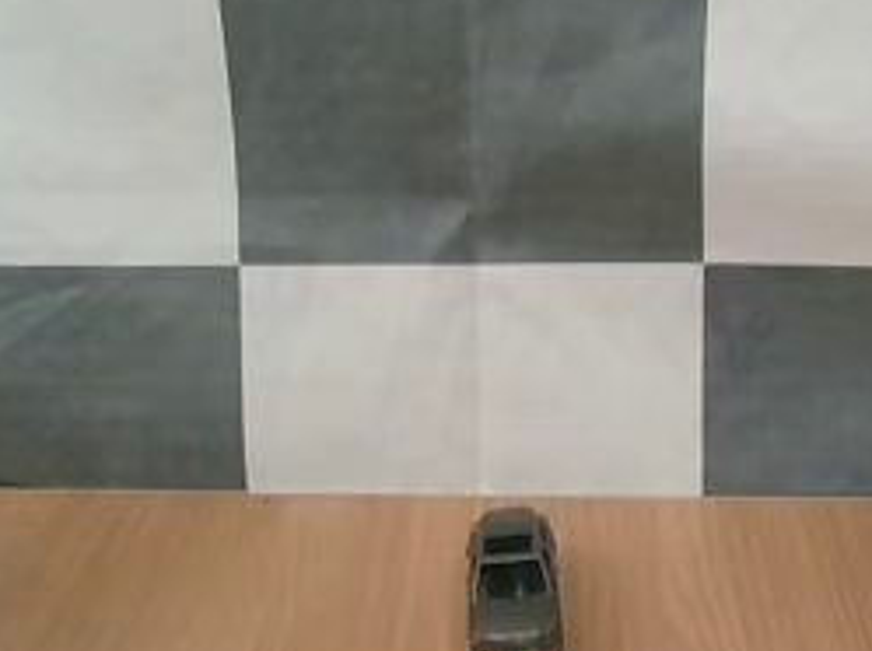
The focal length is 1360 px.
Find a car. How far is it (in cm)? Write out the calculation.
Location: (513, 544)
Edge pixels: (472, 589), (559, 586)
Apparent size = sqrt((559 - 472)**2 + (589 - 586)**2) = 87 px
Physical size ~ 2.5 cm
Depth = focal length * physical size / apparent size = 1360 * 2.5 / 87 = 39.1 cm
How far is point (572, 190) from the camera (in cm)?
44.4
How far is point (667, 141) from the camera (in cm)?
43.5
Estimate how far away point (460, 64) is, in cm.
43.2
